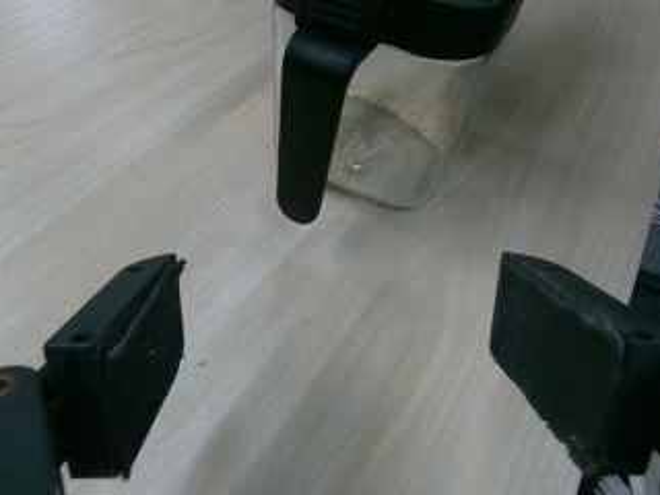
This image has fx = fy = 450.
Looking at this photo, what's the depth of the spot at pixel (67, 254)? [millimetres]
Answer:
155 mm
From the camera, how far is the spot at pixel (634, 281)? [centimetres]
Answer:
17.2 cm
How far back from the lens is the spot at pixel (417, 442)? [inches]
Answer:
5.1 in
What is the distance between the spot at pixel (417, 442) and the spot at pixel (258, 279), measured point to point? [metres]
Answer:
0.072 m
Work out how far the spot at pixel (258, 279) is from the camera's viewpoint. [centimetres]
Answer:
15.6 cm
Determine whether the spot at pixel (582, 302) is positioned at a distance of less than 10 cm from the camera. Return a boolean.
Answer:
True
